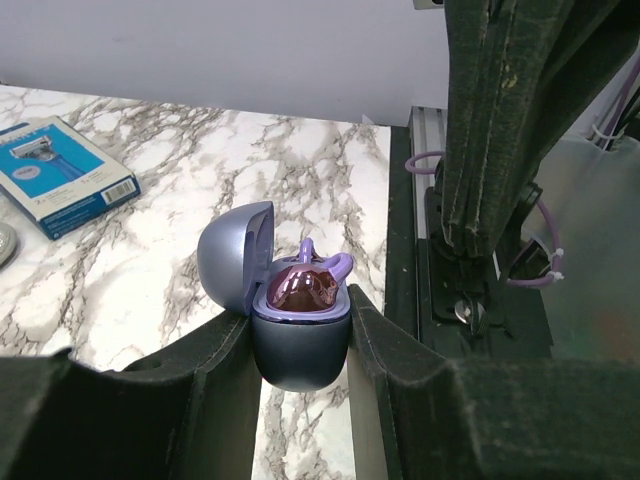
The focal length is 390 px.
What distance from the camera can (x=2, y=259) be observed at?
15.61 inches

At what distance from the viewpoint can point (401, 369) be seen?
0.234 feet

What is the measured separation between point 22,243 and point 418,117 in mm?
564

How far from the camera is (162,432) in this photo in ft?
0.18

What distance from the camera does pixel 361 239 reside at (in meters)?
0.45

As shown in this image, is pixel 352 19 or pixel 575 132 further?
pixel 575 132

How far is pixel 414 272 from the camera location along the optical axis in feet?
1.41

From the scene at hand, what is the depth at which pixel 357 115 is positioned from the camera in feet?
2.15

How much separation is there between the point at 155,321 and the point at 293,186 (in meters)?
0.24

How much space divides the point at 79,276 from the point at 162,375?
40.1cm

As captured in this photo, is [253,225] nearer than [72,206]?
Yes

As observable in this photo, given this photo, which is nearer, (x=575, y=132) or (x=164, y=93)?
(x=575, y=132)

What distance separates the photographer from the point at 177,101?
67.7 cm

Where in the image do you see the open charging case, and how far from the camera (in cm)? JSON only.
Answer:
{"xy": [298, 358], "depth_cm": 9.8}

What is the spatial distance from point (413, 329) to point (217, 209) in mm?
267

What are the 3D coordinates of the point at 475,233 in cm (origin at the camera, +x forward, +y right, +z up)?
(9.4, 3.7, 0.3)

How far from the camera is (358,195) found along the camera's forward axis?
504 mm

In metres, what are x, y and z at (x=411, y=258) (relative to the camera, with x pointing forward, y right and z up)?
(0.442, 0.100, -0.015)
